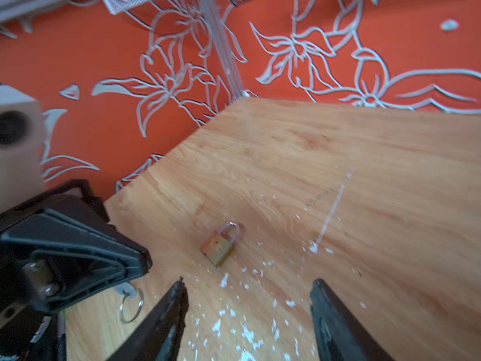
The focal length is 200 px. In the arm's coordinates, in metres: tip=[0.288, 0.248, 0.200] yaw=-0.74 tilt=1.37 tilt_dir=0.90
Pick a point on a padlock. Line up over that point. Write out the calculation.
Padlock: at (221, 245)
Where the gripper would land: below the picture
Offset right in the picture ≈ -0.107 m
Offset up in the picture ≈ 0.148 m
Picture right, in the arm's axes = (cos(yaw), sin(yaw)) = (cos(-0.74), sin(-0.74)) = (0.738, -0.674)
Picture up, in the arm's axes = (-sin(yaw), cos(yaw)) = (0.674, 0.738)
Move = offset right · picture right + offset up · picture up = -0.107 · (0.738, -0.674) + 0.148 · (0.674, 0.738) = (0.021, 0.181) m
New position = tip + move = (0.288, 0.248) + (0.021, 0.181) = (0.309, 0.429) m
Length of the move = √(0.021² + 0.181²) = 0.182 m
Lined up before moving (within 0.02 m)? 0.182 ≥ 0.02, so no
